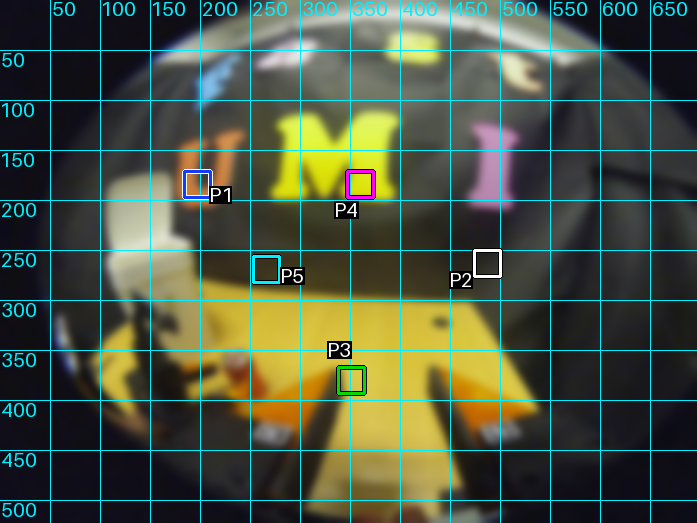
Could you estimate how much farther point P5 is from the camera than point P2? It's 0.111 meters deeper.
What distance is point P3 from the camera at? Roughly 0.414 meters from the viewpoint.
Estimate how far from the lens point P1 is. Roughly 0.661 meters.
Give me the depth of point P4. It's 0.604 meters away.
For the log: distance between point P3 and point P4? That's roughly 0.547 meters.
